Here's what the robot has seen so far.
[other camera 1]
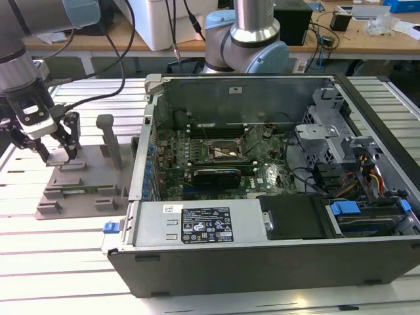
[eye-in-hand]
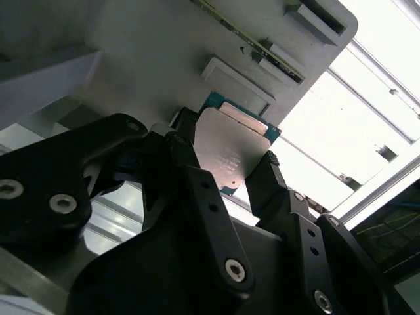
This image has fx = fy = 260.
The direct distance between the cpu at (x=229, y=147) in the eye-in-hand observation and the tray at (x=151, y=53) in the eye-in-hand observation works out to 0.096 metres.
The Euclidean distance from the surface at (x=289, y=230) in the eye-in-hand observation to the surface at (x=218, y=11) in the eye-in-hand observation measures 0.138 metres.
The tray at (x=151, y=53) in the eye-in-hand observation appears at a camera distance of 0.186 metres.
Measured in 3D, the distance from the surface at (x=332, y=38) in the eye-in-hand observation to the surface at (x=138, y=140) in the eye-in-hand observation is 0.134 metres.
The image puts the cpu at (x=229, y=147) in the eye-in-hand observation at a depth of 0.146 metres.
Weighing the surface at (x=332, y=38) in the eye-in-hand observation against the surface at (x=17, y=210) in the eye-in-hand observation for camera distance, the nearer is the surface at (x=17, y=210) in the eye-in-hand observation.
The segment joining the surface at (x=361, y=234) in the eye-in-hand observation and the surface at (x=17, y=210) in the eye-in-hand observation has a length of 1.553 metres.
